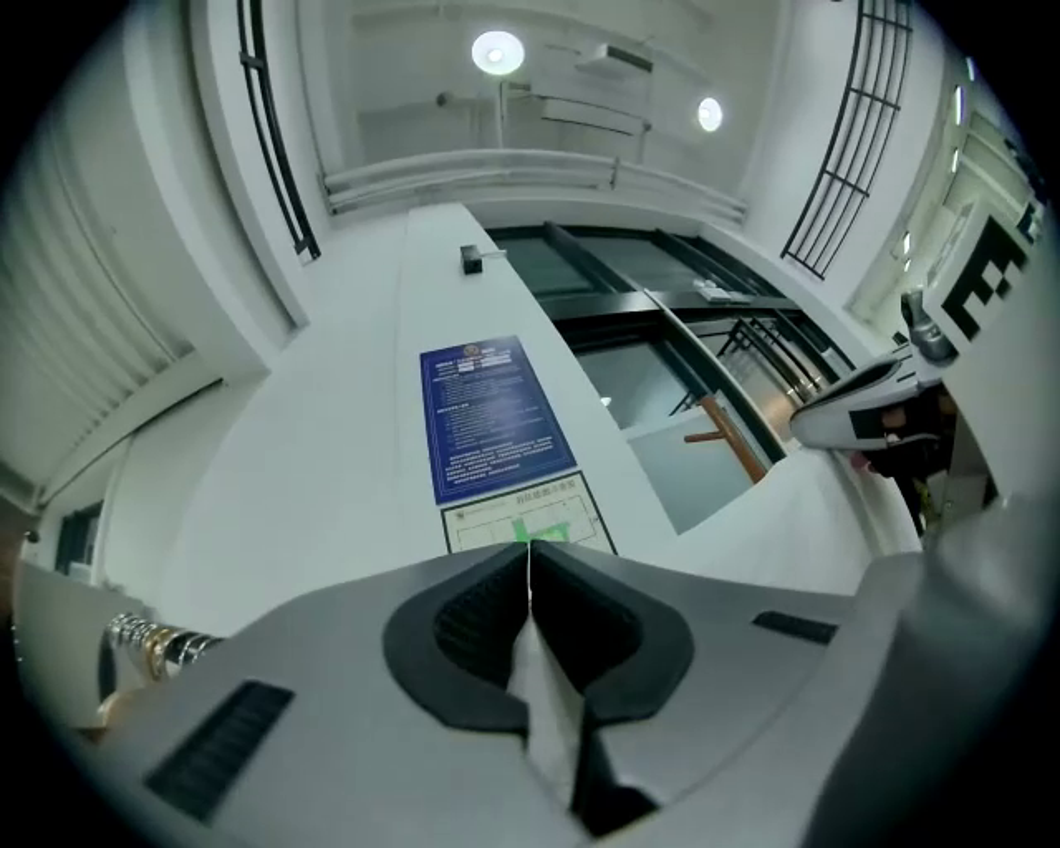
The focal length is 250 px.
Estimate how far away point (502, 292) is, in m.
0.921
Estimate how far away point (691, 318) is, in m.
1.565
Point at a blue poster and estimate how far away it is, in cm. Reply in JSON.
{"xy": [494, 434], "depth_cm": 55.4}
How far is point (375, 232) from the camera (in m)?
1.558
